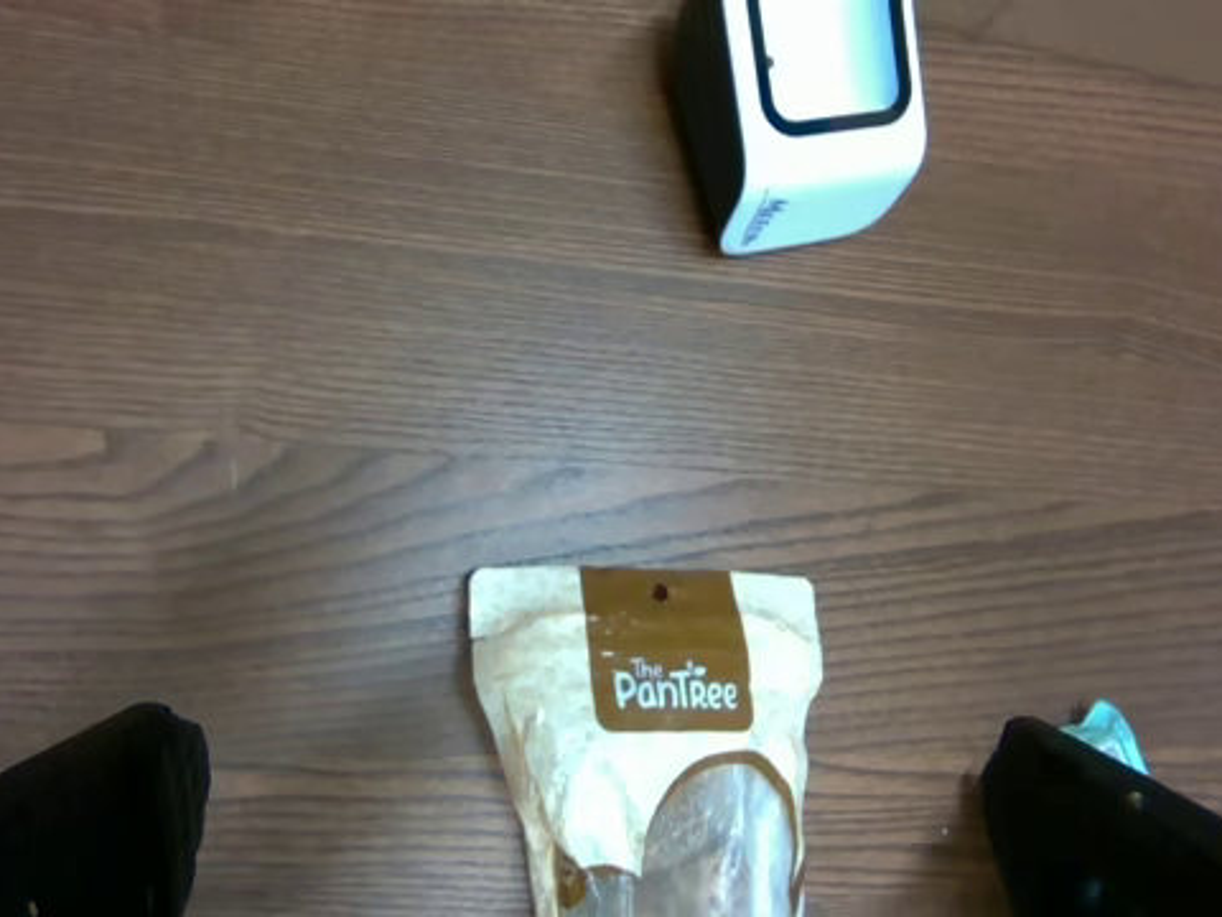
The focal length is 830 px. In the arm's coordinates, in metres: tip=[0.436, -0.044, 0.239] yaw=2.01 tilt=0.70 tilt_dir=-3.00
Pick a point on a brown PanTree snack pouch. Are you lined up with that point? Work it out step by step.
Brown PanTree snack pouch: pixel (645, 666)
Spot straight below the gripper: (435, 668)
Gap right in the picture ~ 0.076 m
Gap up in the picture ~ 0.003 m
Picture right, in the arm's axes = (cos(yaw), sin(yaw)) = (cos(2.01), sin(2.01)) = (-0.425, 0.905)
Picture up, in the arm's axes = (-sin(yaw), cos(yaw)) = (-0.905, -0.425)
Move = gap right * picture right + gap up * picture up = 0.076 * (-0.425, 0.905) + 0.003 * (-0.905, -0.425) = (-0.035, 0.068) m
Target = tip + move = (0.436, -0.044) + (-0.035, 0.068) = (0.401, 0.024) m
Length of the move = sqrt((-0.035)**2 + 0.068**2) = 0.076 m
Lined up (within 0.02 m)? 0.076 >= 0.02, so no
